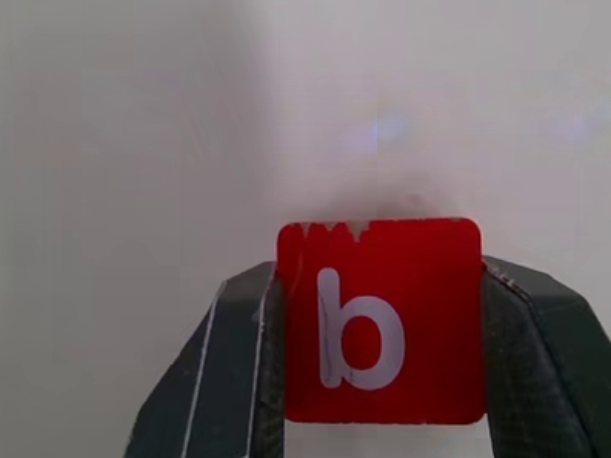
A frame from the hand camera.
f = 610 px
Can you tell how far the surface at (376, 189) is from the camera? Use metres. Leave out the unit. 0.11
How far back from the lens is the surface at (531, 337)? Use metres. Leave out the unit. 0.07
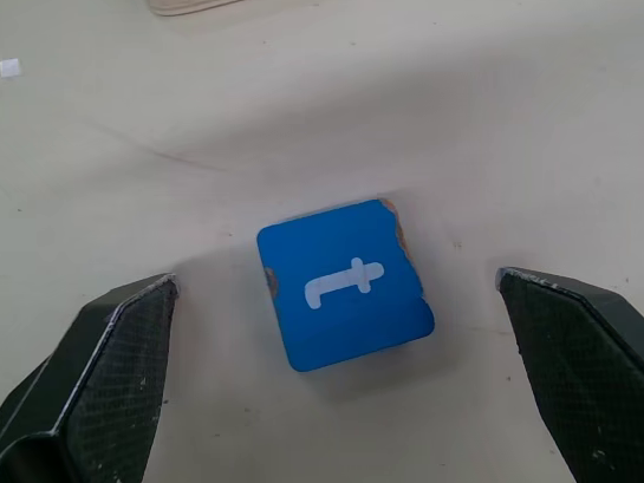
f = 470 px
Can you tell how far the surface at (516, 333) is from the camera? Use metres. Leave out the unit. 0.09
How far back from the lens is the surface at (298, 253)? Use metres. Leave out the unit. 0.10
